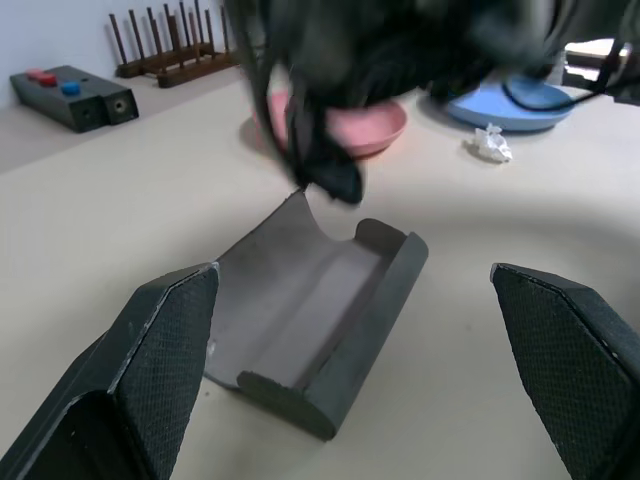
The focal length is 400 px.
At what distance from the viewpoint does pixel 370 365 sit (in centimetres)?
23.2

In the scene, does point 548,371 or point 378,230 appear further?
point 378,230

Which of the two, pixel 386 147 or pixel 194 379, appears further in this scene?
pixel 386 147

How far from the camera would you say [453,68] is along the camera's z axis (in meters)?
0.163

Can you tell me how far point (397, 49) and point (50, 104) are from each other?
54.1 centimetres

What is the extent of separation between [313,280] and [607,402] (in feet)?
0.775

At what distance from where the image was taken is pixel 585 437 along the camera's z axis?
6.6cm

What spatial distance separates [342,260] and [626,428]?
252 millimetres

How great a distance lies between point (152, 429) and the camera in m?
0.064

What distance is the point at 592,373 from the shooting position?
0.065 m

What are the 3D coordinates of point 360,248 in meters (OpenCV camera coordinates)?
(0.032, 0.004, 0.322)

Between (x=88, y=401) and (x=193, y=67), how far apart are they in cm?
72.5

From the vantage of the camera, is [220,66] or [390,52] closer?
[390,52]

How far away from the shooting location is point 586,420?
0.066 m

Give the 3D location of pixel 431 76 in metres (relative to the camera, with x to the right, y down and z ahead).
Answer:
(0.046, -0.071, 0.165)

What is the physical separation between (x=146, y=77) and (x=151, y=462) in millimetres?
759

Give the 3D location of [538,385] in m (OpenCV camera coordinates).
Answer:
(0.045, 0.029, 0.081)

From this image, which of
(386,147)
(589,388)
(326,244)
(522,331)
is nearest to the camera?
(589,388)

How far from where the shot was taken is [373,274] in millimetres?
299

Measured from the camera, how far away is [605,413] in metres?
0.062

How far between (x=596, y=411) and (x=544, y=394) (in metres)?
0.015

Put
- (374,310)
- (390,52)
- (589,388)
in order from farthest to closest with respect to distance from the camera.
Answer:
(374,310), (390,52), (589,388)

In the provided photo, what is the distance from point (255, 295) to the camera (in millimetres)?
275
